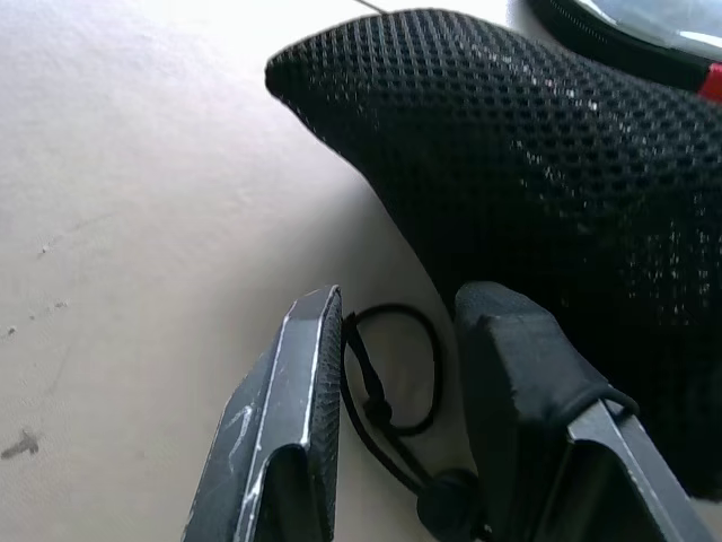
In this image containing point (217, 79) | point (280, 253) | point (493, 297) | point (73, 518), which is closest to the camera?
point (493, 297)

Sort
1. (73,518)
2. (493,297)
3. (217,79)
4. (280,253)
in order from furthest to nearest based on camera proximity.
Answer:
(217,79)
(280,253)
(73,518)
(493,297)

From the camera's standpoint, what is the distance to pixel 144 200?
0.526 feet

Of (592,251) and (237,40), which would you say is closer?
(592,251)

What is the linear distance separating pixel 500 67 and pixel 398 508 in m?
0.121

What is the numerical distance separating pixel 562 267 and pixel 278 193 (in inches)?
3.97

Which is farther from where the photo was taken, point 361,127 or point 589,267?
point 361,127

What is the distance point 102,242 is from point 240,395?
0.369 feet

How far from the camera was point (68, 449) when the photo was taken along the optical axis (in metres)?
0.117

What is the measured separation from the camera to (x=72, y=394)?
0.125m

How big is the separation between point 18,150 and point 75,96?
0.109ft

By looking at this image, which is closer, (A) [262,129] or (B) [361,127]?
(B) [361,127]

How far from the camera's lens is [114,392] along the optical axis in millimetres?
125

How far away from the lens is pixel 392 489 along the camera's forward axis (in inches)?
4.36

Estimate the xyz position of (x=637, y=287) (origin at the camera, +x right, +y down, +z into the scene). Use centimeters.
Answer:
(5.8, 0.4, 9.1)

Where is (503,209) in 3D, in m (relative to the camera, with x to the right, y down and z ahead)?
(0.035, -0.014, 0.106)

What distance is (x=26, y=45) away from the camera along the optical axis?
0.203 meters

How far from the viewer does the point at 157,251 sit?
0.490 feet

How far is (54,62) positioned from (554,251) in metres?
0.222

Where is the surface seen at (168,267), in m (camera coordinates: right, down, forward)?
(-0.061, 0.000, 0.146)

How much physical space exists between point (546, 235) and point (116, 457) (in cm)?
12.1

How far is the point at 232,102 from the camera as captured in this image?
186mm

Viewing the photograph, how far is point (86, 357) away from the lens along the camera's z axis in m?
0.130
